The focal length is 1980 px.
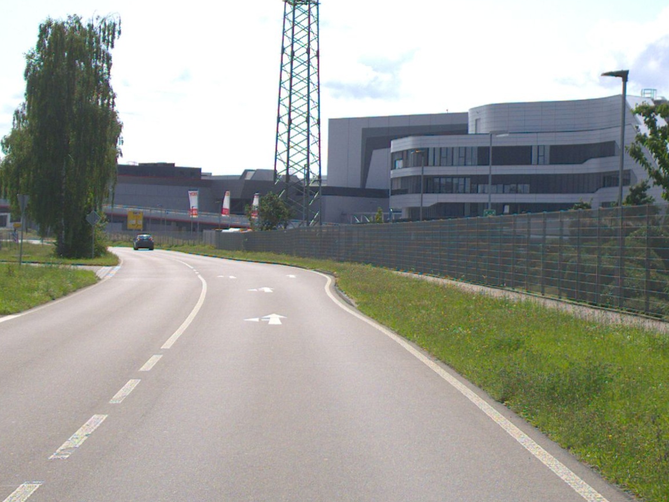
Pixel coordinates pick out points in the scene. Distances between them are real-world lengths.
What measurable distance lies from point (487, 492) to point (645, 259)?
91.5 ft

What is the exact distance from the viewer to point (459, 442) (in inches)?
576

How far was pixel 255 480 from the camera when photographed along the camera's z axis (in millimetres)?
12398

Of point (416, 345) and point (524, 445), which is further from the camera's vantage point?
point (416, 345)

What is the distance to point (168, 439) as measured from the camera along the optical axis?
1489cm

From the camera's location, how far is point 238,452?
14.0 m

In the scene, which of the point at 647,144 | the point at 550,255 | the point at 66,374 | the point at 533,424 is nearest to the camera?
the point at 533,424

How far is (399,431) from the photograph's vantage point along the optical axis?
15.6 metres

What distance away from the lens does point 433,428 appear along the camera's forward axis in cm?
1572

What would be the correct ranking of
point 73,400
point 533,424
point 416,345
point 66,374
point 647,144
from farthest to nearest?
point 647,144, point 416,345, point 66,374, point 73,400, point 533,424

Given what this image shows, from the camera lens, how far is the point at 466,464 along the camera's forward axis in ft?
44.0

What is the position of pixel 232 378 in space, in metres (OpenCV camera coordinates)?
(-1.09, 1.35, 21.06)

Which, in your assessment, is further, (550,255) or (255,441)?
(550,255)

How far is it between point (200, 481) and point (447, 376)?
367 inches

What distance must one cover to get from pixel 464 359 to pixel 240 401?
18.7 feet

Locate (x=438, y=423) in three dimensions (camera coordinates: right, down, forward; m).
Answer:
(0.85, 1.40, 16.09)

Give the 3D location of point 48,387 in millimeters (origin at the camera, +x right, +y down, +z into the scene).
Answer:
(-2894, 1367, 20008)

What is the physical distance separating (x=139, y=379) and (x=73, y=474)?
27.2 ft

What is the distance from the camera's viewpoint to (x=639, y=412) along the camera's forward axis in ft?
52.4

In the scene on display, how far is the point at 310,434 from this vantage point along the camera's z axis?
15324 mm

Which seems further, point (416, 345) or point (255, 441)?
point (416, 345)

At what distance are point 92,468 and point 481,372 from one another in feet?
30.2

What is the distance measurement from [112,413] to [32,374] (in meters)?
4.70
